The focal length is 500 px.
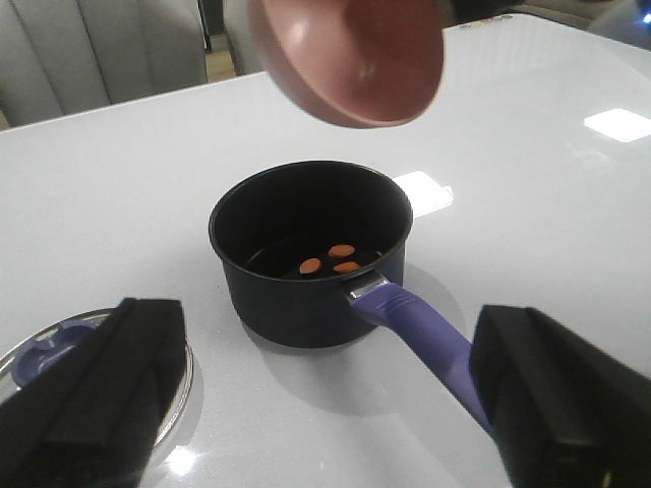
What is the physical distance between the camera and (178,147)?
0.704 meters

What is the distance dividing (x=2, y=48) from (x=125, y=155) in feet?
1.896

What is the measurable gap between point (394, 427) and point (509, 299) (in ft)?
0.534

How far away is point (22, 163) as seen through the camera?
0.695 m

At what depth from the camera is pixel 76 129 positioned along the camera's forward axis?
0.771m

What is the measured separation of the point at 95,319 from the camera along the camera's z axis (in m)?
0.445

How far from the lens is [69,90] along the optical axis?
3.898ft

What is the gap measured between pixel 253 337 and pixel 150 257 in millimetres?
161

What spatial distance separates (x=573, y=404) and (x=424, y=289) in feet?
1.261

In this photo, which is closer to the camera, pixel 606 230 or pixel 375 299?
pixel 375 299

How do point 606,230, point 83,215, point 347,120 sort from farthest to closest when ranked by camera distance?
point 83,215, point 606,230, point 347,120

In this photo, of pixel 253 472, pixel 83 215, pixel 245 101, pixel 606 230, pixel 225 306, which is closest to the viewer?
pixel 253 472

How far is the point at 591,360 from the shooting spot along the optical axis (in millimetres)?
77

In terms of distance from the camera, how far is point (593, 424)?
0.073m

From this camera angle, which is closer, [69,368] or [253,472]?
[69,368]

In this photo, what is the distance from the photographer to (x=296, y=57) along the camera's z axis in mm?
306

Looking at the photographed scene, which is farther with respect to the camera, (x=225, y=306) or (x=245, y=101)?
(x=245, y=101)

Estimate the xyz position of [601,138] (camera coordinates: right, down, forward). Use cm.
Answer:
(35.9, -10.8, 65.6)

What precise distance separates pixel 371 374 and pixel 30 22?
1.126 metres

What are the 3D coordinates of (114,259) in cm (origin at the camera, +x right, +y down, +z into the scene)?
(-21.8, 3.9, 51.5)

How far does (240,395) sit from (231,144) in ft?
1.340

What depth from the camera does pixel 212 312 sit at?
448mm

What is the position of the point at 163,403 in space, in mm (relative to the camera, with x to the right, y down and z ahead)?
(-29, 32, 89)
